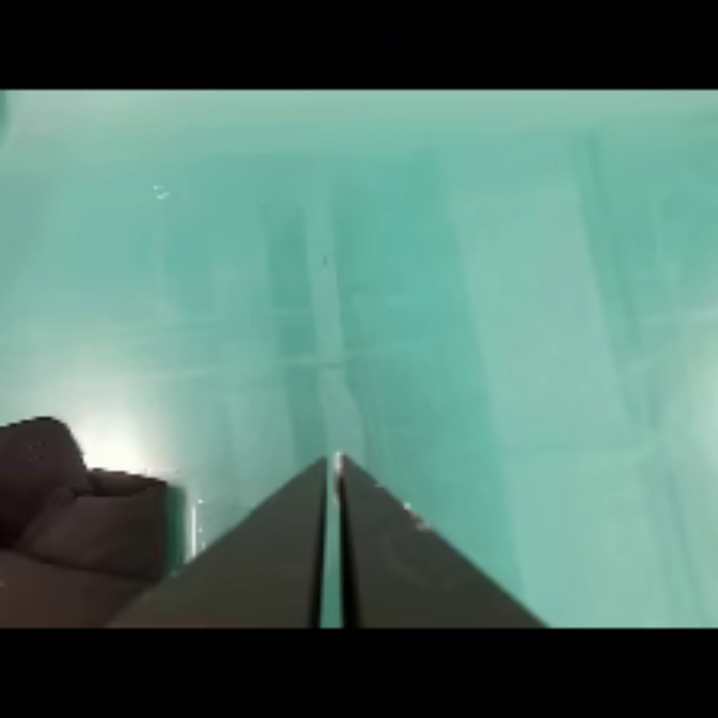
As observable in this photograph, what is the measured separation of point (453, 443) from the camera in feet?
1.33

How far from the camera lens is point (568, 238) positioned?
44.4cm

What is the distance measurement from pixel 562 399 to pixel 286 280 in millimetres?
163

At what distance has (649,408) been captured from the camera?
426 millimetres

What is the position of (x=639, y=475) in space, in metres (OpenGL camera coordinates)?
(0.165, -0.057, -0.417)

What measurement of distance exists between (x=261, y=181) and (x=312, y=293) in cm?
7.0

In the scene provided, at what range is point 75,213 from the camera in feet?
1.33

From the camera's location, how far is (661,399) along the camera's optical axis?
0.43 m

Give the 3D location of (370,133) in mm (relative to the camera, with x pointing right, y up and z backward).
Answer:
(20, 136, -441)

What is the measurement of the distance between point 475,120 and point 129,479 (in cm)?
28.2

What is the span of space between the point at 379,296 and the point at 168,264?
0.11 metres

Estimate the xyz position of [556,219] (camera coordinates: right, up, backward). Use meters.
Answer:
(0.128, 0.088, -0.446)

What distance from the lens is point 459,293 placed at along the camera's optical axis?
1.401 ft

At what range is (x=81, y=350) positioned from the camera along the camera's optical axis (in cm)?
39.1

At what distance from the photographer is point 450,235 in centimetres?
43.4

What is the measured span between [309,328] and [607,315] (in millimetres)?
170

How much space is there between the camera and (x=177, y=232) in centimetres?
41.2

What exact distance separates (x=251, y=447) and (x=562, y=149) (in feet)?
0.83
